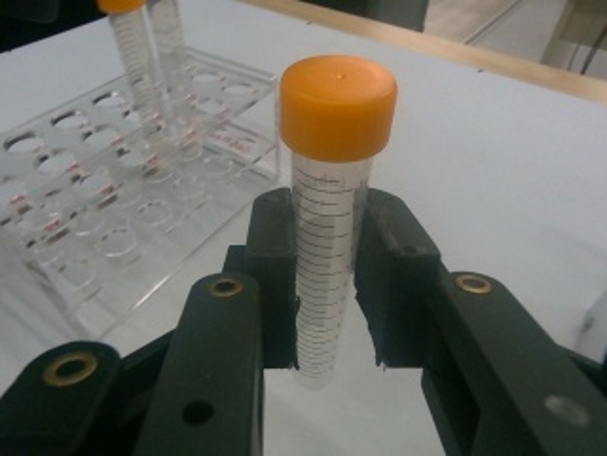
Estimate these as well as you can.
Input: nearer the camera? pixel <10, 215> or pixel <202, 192>
Output: Pixel <10, 215>.
Input: Hey, which is nearer the camera, pixel <35, 320> or pixel <590, 251>?
Output: Pixel <35, 320>.
Input: distance pixel <35, 320> and pixel <188, 284>
Output: Roughly 7.6 cm.
